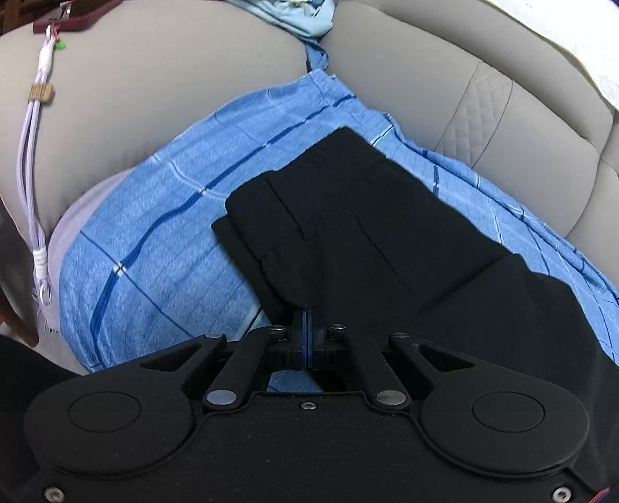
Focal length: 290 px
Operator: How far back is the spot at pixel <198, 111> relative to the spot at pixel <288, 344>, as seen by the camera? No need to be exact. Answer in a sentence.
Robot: The offset in depth of the spot at pixel <198, 111> relative to the spot at pixel <288, 344> is 19cm.
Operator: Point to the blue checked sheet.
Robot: <163, 217>
